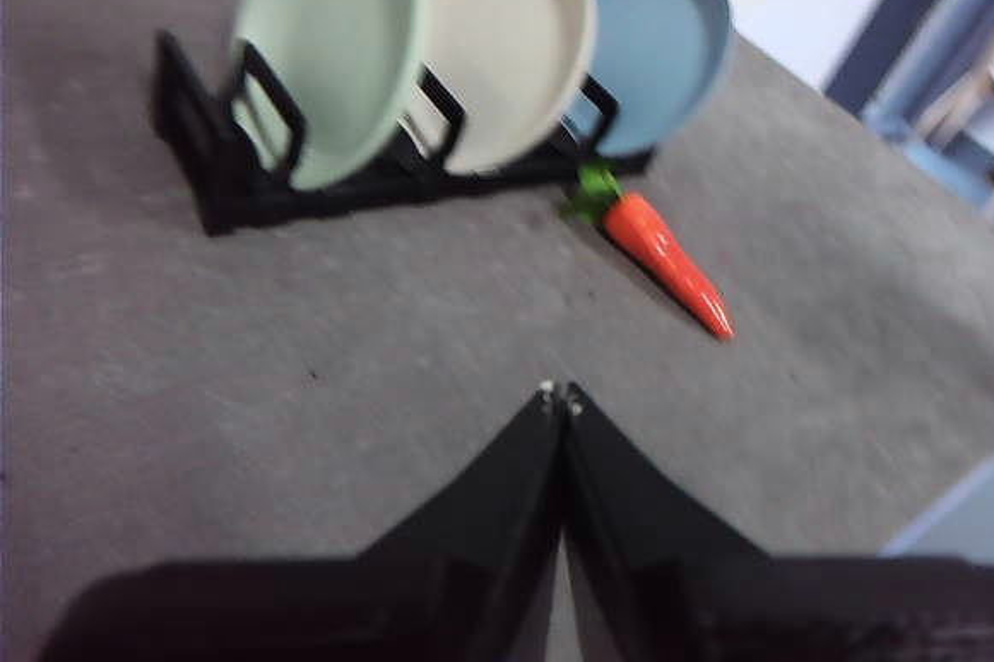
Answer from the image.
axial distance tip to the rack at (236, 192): 36.2 cm
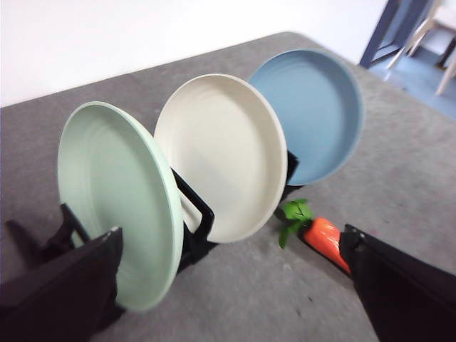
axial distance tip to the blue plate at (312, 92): 38.6 cm
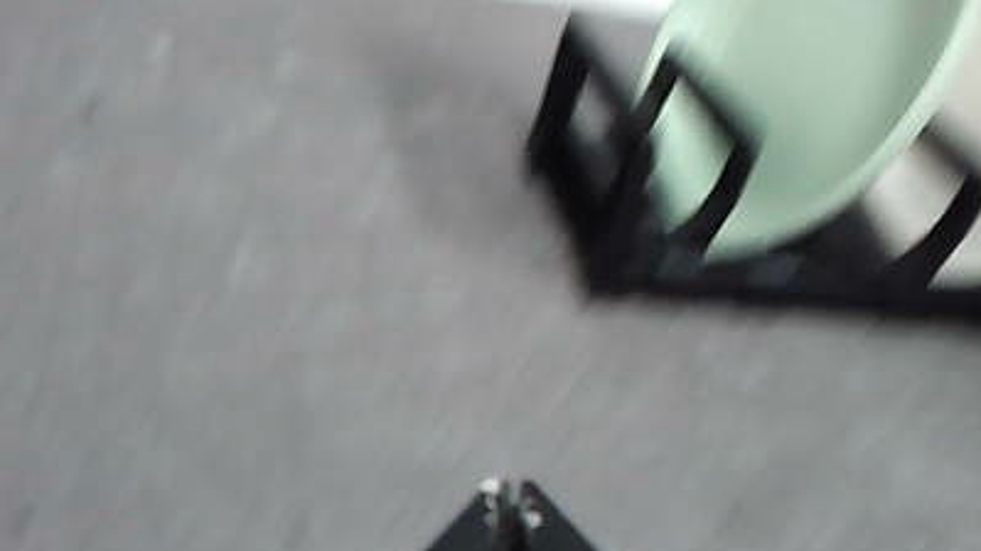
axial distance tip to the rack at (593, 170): 36.1 cm
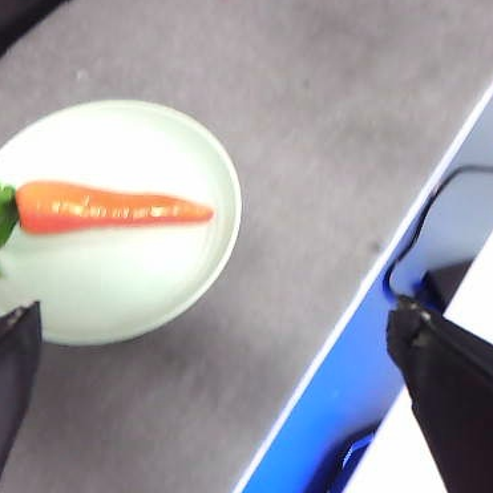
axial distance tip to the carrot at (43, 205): 27.8 cm
